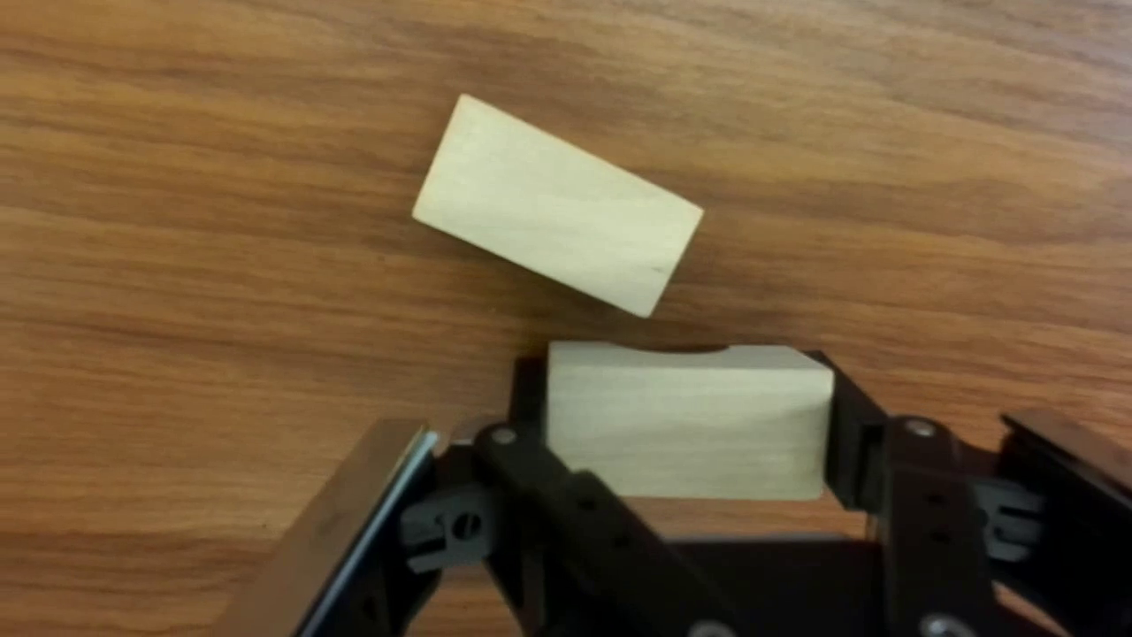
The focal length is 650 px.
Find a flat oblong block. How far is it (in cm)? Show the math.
Location: (561, 208)
Opposite edges: (435, 154), (676, 266)
Size in pixels = √((676 − 435)² + (266 − 154)²) = 266 px
Physical size ≈ 6.2 cm
Distance from the camera = focal length × physical size / size in pixels = 650 × 6.2 / 266 = 15.2 cm
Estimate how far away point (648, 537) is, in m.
0.087
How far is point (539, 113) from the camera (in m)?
0.161
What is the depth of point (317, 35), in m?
0.151
